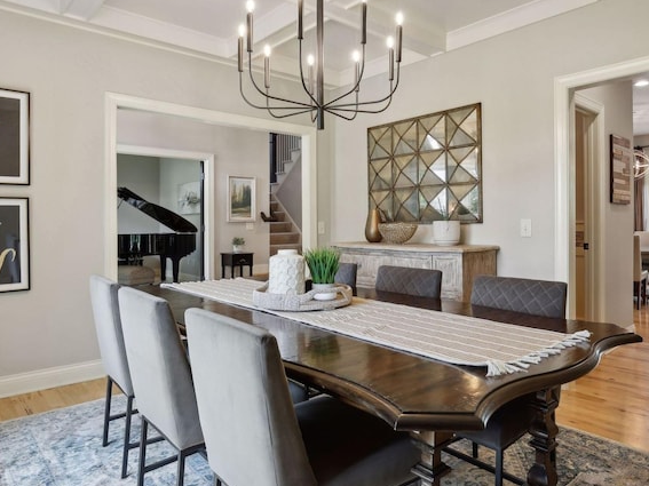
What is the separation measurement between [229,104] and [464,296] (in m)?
2.60

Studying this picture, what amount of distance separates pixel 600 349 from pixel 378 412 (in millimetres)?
863

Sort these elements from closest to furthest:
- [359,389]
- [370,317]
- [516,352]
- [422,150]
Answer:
[359,389]
[516,352]
[370,317]
[422,150]

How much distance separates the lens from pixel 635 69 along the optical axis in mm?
2797

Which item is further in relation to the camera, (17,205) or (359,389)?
(17,205)

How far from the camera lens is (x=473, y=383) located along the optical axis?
117 centimetres

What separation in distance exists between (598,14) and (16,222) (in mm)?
4063

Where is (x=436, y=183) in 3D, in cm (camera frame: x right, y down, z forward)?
(96, -51, 399)

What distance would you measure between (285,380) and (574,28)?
3.17m

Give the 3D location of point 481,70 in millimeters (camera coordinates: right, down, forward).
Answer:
(1233, -1358, 3629)

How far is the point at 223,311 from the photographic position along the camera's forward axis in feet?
6.93

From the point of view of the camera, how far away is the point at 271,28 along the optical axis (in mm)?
3475

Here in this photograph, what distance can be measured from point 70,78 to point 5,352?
195 centimetres

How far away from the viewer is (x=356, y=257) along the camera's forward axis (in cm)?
416

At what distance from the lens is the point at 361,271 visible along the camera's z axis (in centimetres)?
412

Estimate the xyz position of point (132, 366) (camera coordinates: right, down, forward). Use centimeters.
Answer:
(-78, 50, 193)

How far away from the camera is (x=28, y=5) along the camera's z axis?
3127 millimetres

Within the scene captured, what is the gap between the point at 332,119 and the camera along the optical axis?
4932 millimetres

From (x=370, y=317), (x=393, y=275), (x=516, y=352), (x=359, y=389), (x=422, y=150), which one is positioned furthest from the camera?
(x=422, y=150)

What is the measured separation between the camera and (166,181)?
8.93 m

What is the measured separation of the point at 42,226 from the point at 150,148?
3.25 m

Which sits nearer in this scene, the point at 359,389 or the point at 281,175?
the point at 359,389

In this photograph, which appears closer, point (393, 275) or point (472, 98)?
point (393, 275)
